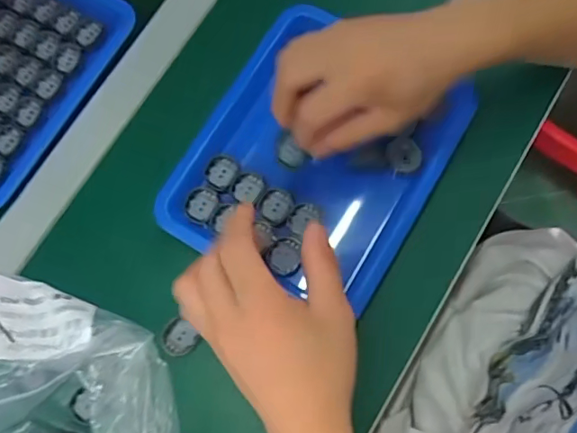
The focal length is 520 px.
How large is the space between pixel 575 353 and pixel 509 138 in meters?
0.16

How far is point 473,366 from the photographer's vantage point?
0.46m

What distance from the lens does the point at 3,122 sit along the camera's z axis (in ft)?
1.49

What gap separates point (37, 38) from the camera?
470mm

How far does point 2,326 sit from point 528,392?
0.35 m

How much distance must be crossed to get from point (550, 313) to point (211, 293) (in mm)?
283

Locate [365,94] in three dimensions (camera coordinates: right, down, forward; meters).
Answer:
(0.048, -0.076, 0.325)

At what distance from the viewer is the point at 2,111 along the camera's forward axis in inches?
17.95

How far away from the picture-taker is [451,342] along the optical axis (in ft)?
1.54

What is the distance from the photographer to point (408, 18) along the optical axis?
33.9 centimetres

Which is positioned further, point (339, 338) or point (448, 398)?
point (448, 398)

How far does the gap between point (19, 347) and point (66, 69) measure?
256 millimetres

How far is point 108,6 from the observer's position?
1.511ft

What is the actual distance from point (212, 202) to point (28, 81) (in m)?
0.21

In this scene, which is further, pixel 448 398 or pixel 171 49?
pixel 171 49

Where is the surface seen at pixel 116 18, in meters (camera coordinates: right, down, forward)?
(-0.153, -0.176, 0.458)

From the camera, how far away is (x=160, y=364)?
0.35 metres

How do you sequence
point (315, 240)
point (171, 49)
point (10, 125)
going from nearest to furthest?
1. point (315, 240)
2. point (10, 125)
3. point (171, 49)

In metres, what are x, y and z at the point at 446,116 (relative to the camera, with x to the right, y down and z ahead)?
(0.119, -0.076, 0.394)

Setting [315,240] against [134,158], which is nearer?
[315,240]

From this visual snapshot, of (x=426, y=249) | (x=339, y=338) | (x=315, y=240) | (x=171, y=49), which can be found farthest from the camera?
(x=171, y=49)

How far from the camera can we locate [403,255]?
15.28 inches
